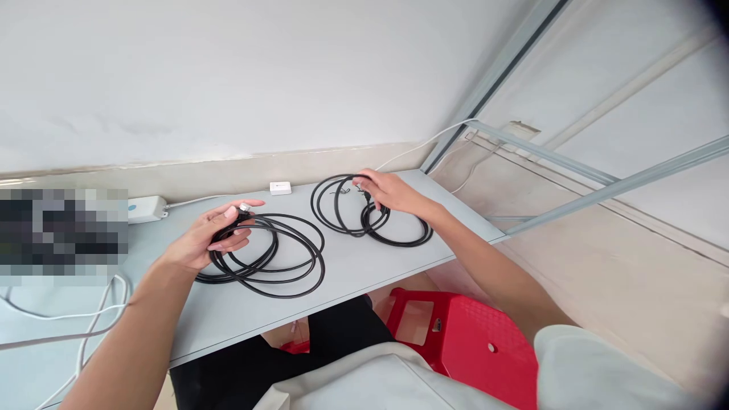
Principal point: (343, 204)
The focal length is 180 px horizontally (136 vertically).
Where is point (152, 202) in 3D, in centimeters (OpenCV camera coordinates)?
(-42.7, -0.6, 40.3)

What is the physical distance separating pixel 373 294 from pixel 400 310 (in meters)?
0.203

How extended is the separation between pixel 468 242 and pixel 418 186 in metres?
0.408

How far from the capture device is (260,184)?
0.492 m

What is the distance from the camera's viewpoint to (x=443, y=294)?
0.649m

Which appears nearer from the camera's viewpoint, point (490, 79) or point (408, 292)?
point (490, 79)

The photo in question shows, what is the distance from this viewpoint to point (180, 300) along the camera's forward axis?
257mm

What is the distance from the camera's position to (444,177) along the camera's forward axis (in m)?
0.774

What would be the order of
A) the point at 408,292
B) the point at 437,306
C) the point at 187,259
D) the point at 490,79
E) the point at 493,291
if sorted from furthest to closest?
the point at 408,292
the point at 437,306
the point at 490,79
the point at 493,291
the point at 187,259

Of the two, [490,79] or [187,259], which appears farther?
[490,79]

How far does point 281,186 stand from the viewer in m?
0.488

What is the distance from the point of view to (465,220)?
541 mm

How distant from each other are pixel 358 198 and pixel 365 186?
0.602 feet

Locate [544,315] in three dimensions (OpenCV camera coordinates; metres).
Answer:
(0.292, 0.215, 0.263)

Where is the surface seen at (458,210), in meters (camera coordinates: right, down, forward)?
(0.357, 0.027, 0.565)

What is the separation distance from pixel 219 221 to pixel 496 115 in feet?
2.689

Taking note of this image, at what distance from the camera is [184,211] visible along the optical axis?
431 millimetres

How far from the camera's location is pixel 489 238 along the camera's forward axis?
19.37 inches

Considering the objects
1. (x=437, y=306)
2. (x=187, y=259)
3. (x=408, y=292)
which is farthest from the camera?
(x=408, y=292)

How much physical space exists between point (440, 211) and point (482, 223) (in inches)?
12.52

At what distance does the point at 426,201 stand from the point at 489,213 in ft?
1.864

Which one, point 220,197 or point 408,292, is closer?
point 220,197

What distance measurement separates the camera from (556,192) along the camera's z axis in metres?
0.505
